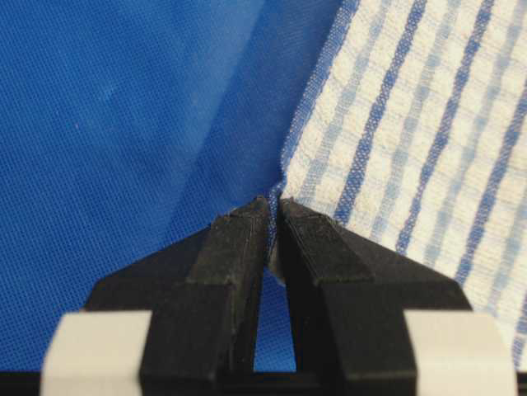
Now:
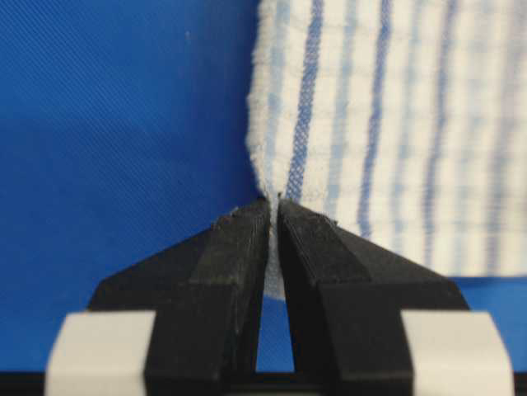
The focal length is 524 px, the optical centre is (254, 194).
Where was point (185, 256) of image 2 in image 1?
on the gripper
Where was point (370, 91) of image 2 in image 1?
out of view
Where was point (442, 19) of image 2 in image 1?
out of view
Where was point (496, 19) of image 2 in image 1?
out of view
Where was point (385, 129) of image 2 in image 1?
out of view
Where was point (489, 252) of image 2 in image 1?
out of view
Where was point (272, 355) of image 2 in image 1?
out of view
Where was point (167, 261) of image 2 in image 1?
on the gripper
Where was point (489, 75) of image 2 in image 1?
out of view
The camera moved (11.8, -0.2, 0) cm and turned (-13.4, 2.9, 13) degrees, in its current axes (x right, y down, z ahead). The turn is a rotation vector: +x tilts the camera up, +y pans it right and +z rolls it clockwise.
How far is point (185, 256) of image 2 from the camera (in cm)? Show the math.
Match in image 1: it moves with the camera, so can't triangulate
Estimated depth ≈ 9.5 cm
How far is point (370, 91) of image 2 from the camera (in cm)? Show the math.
Match in image 1: out of view, so can't triangulate
Estimated depth ≈ 19.1 cm
